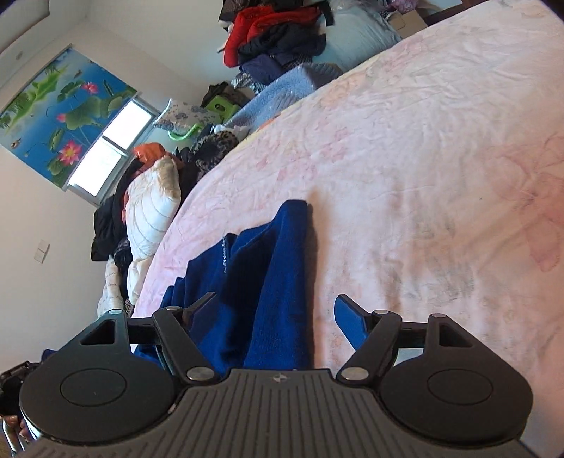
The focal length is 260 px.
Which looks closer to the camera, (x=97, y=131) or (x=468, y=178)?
(x=468, y=178)

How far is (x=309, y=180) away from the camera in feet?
1.056

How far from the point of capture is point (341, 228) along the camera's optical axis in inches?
9.55

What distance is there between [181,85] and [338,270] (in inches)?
115.94

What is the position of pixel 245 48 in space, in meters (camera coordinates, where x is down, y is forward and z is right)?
(-1.124, 1.264, -0.203)

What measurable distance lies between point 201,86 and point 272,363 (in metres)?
2.969

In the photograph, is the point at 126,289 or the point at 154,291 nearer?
the point at 154,291

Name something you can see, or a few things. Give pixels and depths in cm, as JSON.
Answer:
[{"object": "sheet", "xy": [423, 159], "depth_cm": 20.1}]

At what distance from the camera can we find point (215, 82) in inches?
93.32

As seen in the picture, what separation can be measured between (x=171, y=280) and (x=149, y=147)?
72.7 centimetres

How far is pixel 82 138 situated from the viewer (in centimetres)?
171.3

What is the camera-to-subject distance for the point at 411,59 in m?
0.273

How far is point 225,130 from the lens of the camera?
75.8 centimetres

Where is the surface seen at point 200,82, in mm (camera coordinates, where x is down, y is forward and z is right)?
(-1667, 2387, -848)

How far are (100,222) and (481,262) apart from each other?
1335mm

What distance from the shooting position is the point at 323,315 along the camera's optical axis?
0.682ft

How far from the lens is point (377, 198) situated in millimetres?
224

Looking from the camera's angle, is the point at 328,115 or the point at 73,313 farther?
the point at 73,313
